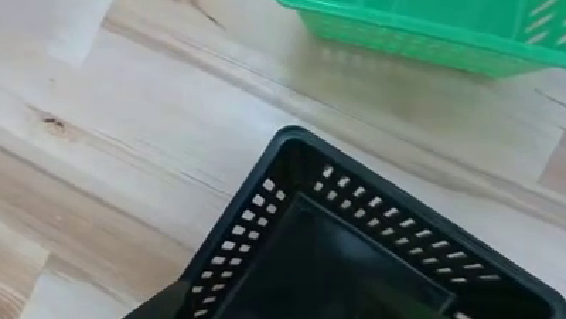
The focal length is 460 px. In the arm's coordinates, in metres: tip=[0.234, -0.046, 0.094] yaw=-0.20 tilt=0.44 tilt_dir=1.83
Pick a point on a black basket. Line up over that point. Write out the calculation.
Black basket: at (320, 233)
Spot straight below the gripper: (302, 272)
Gap right in the picture ≈ 0.009 m
Gap up in the picture ≈ 0.018 m
Picture right, in the arm's axes = (cos(yaw), sin(yaw)) = (cos(-0.20), sin(-0.20)) = (0.980, -0.199)
Picture up, in the arm's axes = (-sin(yaw), cos(yaw)) = (0.199, 0.980)
Move = gap right · picture right + gap up · picture up = 0.009 · (0.980, -0.199) + 0.018 · (0.199, 0.980) = (0.012, 0.016) m
Goal = tip + move = (0.234, -0.046) + (0.012, 0.016) = (0.246, -0.030) m
Length of the move = √(0.012² + 0.016²) = 0.02000 m
Lined up to begin with (within 0.02 m)? 0.02000 ≥ 0.02, so no
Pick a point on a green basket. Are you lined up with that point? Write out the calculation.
Green basket: at (497, 20)
Spot straight below the gripper: (302, 272)
Gap right in the picture ≈ 0.084 m
Gap up in the picture ≈ 0.112 m
Picture right, in the arm's axes = (cos(yaw), sin(yaw)) = (cos(-0.20), sin(-0.20)) = (0.980, -0.199)
Picture up, in the arm's axes = (-sin(yaw), cos(yaw)) = (0.199, 0.980)
Move = gap right · picture right + gap up · picture up = 0.084 · (0.980, -0.199) + 0.112 · (0.199, 0.980) = (0.105, 0.093) m
Goal = tip + move = (0.234, -0.046) + (0.105, 0.093) = (0.339, 0.047) m
Length of the move = √(0.105² + 0.093²) = 0.140 m
Lined up (within 0.02 m)? 0.140 ≥ 0.02, so no
